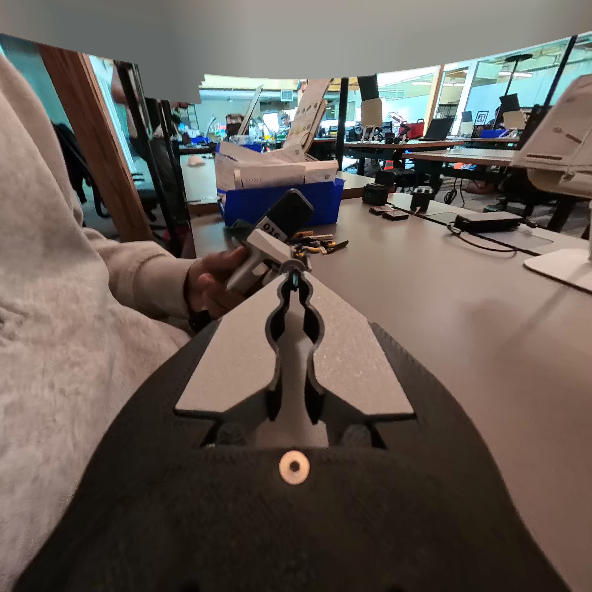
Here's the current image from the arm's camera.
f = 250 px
Operator: Hey, which is nearer the camera, the surface at (x=260, y=208) or the surface at (x=213, y=328)?
a) the surface at (x=213, y=328) b) the surface at (x=260, y=208)
Robot: a) the surface at (x=213, y=328)
Operator: I want to know how far the surface at (x=471, y=192) is from the surface at (x=213, y=328).
a) 5.2 meters b) 7.9 meters
Robot: a) 5.2 meters
Operator: If you measured straight from the surface at (x=498, y=127) to the surface at (x=260, y=208) with a ruler, what would you get?
a) 56.9 meters b) 5.6 meters c) 12.2 meters d) 26.3 meters
Robot: b) 5.6 meters
